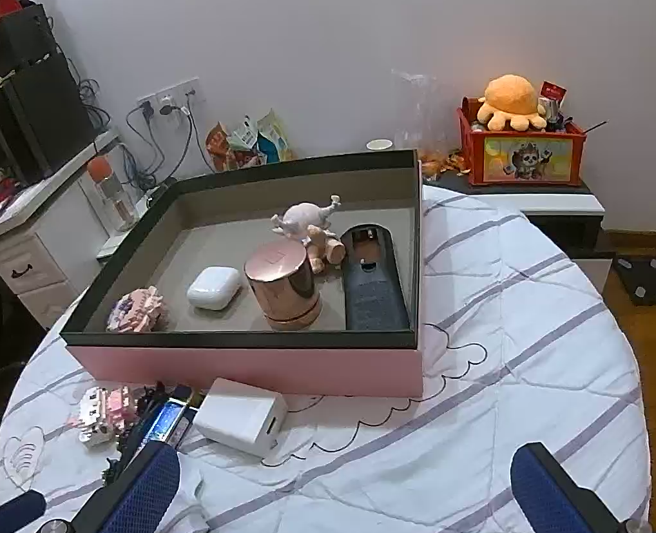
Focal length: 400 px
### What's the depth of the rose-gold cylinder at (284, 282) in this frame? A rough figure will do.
About 27cm

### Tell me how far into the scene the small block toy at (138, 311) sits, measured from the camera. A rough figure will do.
About 31cm

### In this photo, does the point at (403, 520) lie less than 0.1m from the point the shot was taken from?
No

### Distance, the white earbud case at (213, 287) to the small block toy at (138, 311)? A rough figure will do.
About 7cm

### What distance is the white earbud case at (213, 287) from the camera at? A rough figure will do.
About 33cm

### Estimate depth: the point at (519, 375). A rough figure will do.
About 22cm

